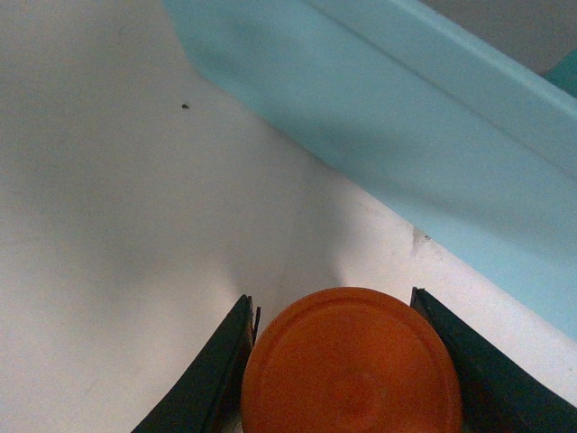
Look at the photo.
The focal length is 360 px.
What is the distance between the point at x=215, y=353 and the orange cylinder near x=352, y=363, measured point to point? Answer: 28 millimetres
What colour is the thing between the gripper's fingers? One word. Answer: Orange
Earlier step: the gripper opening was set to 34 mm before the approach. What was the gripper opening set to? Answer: The gripper opening was set to 34 mm.
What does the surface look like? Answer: It is a plain, pale surface with a few small dark marks.
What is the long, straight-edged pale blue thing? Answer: A light blue panel or wall
